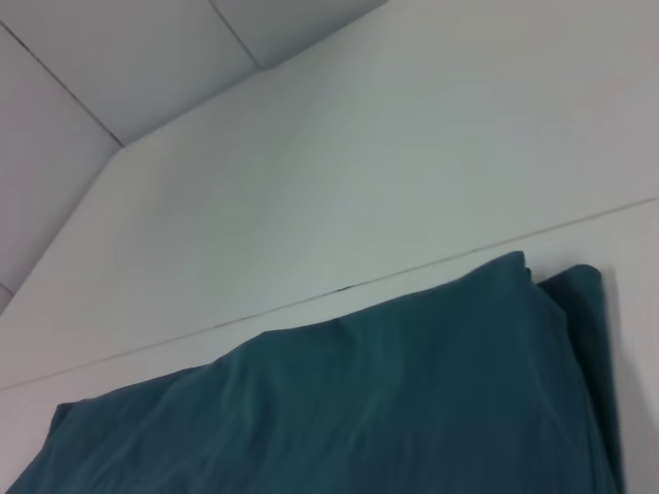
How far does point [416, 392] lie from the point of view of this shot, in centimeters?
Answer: 38.1 centimeters
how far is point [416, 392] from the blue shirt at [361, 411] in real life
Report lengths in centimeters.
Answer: 4.1 centimeters
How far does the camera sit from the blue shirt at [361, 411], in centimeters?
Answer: 39.9 centimeters
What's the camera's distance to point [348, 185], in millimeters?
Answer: 623 millimeters
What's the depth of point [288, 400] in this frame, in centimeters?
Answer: 45.0 centimeters
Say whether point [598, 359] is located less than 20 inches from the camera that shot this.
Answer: Yes
